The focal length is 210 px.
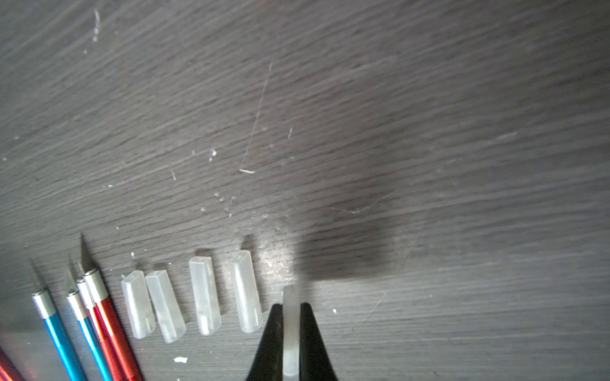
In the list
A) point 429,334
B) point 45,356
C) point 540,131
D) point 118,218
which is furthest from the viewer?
point 45,356

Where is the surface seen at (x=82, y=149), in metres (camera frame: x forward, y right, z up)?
(0.118, -0.118, 0.022)

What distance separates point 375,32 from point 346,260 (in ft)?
0.29

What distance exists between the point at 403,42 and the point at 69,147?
0.17 m

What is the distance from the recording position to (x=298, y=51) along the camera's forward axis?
0.265ft

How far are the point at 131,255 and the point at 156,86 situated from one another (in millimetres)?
101

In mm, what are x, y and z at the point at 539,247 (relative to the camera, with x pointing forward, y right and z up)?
(82, 94, -20)

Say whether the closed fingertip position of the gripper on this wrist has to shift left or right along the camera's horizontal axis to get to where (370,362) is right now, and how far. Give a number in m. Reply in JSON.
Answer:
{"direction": "right", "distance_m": 0.041}

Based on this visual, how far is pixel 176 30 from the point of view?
0.289 ft

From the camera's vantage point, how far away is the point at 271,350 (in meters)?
0.07

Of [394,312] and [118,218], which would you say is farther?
[118,218]

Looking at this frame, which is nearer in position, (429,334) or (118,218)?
(429,334)

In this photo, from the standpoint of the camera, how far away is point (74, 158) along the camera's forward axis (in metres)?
0.12

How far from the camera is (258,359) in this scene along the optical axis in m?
0.06

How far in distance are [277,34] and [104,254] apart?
6.50 inches

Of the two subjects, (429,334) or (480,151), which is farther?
(429,334)

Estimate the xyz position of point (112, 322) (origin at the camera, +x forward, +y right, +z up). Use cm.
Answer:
(15.4, -13.2, -8.9)

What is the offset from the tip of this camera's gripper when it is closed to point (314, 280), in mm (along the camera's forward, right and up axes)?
(14, 9, 8)

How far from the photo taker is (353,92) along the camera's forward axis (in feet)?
0.27

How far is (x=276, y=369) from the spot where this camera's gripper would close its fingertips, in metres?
0.03

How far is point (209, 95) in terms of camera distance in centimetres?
9.3

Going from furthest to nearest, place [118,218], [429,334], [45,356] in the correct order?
[45,356]
[118,218]
[429,334]

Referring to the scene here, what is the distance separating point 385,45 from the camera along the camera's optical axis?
0.07 metres

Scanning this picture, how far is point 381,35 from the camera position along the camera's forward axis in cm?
7.4

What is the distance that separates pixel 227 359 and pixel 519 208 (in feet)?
0.59

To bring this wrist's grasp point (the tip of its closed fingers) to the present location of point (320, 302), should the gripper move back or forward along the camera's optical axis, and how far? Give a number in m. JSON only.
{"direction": "forward", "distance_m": 0.018}

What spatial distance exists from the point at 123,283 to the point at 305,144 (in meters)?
0.14
